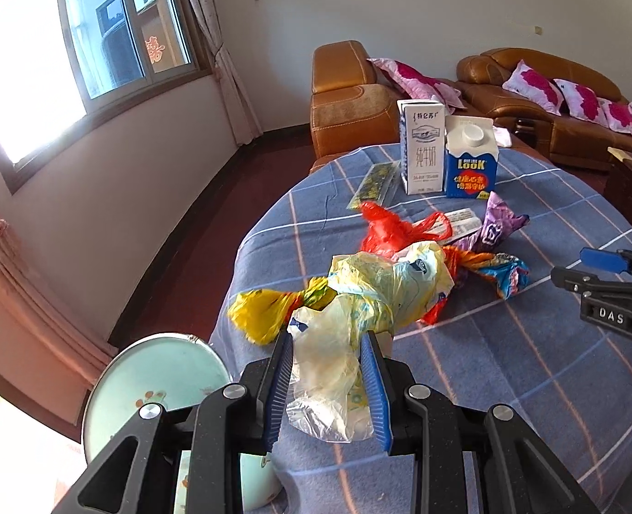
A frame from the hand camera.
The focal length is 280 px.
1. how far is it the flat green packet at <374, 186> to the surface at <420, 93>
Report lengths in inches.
about 44.0 in
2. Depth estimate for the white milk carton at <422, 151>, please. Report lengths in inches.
about 13.2 in
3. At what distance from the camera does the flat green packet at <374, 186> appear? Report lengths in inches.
about 14.7 in
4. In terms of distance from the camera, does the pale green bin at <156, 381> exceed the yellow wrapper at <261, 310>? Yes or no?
yes
